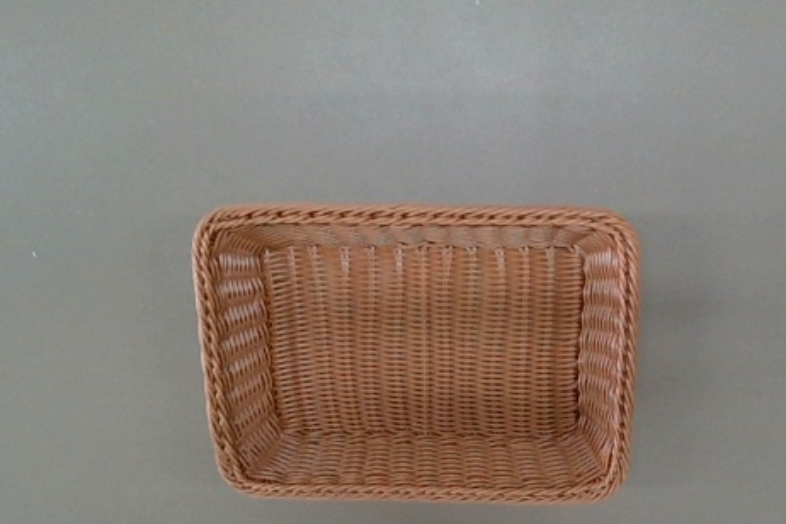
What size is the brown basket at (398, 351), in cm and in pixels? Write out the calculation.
Physical size ≈ 33.7 cm
Edge pixels: (203, 350), (633, 356)
Size in pixels = √((633 - 203)² + (356 - 350)²) = 430 px
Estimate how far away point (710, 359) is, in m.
0.574
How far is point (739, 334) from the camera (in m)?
0.568
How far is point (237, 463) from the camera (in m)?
0.541
